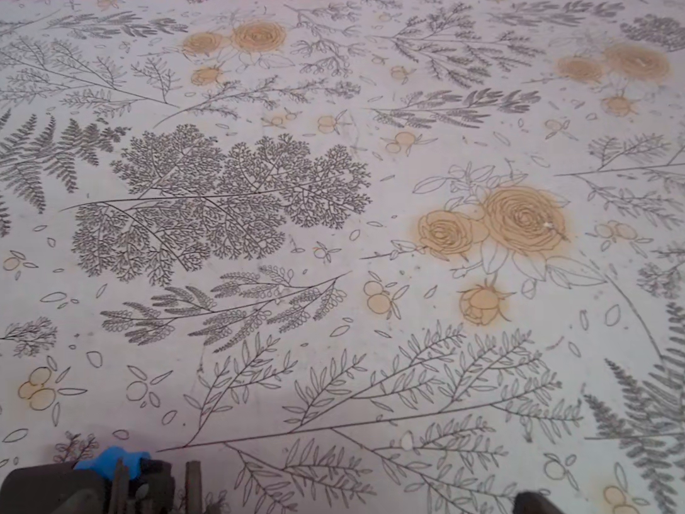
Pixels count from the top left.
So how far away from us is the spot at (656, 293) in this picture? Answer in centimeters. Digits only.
20.0
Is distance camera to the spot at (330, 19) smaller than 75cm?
yep
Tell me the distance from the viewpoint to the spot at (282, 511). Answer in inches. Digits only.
5.5
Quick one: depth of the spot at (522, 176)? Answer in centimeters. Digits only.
23.9
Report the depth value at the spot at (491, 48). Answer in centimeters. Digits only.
31.0
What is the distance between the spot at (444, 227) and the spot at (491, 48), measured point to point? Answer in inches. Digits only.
6.4
